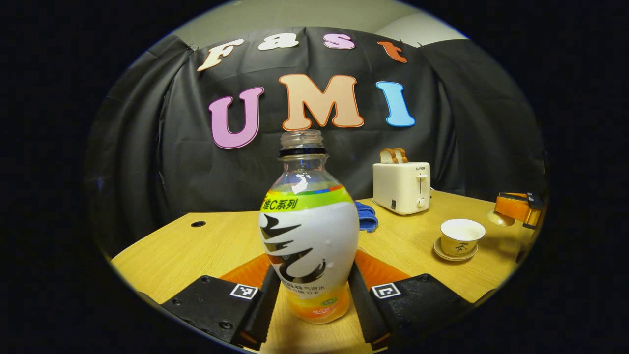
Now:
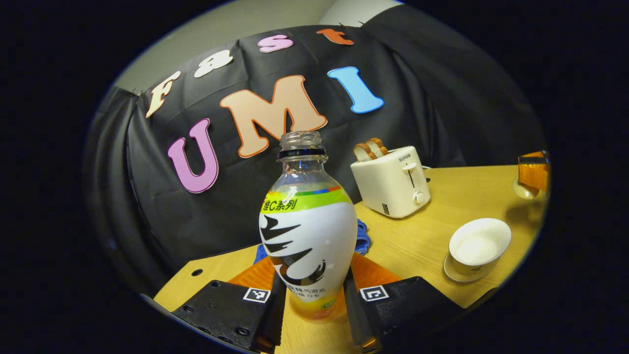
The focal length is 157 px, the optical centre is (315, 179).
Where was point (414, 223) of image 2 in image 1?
[413, 221]
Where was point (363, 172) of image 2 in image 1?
[383, 171]
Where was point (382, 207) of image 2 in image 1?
[390, 203]
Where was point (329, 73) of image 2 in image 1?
[377, 84]
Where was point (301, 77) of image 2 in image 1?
[354, 80]
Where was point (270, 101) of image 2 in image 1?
[323, 91]
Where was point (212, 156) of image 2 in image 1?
[255, 120]
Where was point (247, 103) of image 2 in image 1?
[303, 86]
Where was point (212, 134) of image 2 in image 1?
[262, 102]
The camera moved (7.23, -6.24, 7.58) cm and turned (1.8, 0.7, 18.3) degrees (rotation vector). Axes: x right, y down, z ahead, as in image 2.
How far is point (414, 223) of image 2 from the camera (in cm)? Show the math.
Match in image 1: (413, 221)
Lens distortion: too large to triangulate
Estimated depth ≈ 28.9 cm
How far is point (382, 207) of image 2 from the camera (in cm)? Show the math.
Match in image 1: (390, 203)
Lens distortion: too large to triangulate
Estimated depth ≈ 39.4 cm
